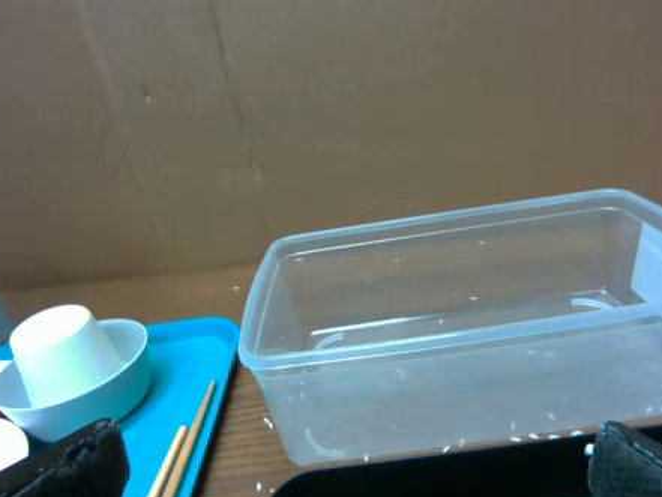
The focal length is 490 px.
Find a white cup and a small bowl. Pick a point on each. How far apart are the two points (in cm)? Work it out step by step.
White cup: pixel (65, 355), depth ≈ 36.0 cm
Small bowl: pixel (51, 421), depth ≈ 35.1 cm
Offset across the image ≈ 4.7 cm
Depth offset = 36.0 − 35.1 = 0.9 cm
Distance = √(offset across the image² + depth offset²) = √(4.7² + 0.9²) = 4.8 cm
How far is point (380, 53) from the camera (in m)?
0.53
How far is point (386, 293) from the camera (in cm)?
45.2
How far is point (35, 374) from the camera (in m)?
0.36
